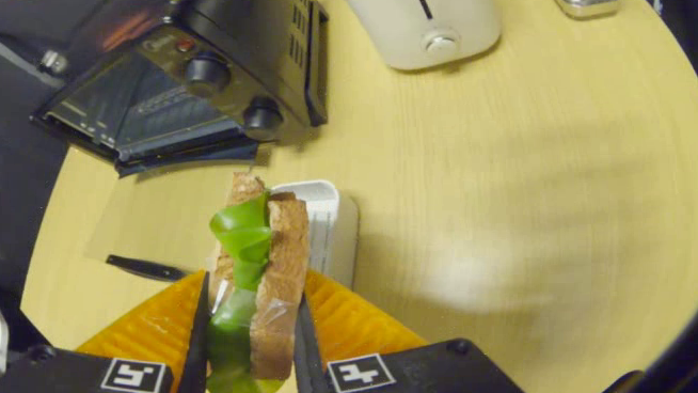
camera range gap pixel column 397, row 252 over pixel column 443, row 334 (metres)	0.042
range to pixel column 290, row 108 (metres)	0.276
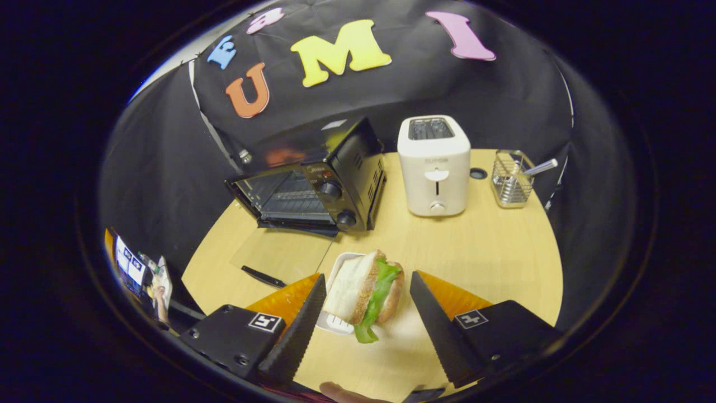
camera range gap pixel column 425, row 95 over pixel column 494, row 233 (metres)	0.183
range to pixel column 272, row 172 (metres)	0.294
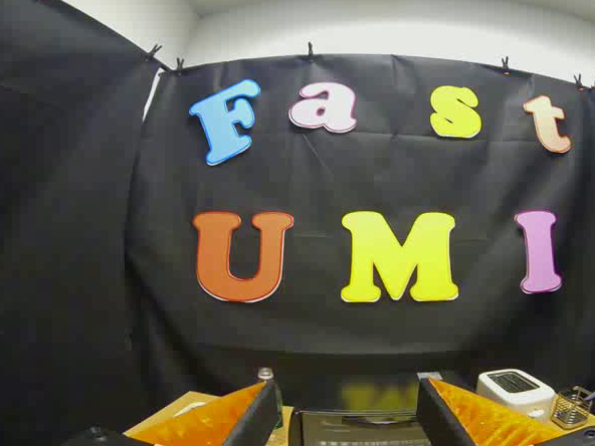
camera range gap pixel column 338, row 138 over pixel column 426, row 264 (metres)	0.156
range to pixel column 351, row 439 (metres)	0.357
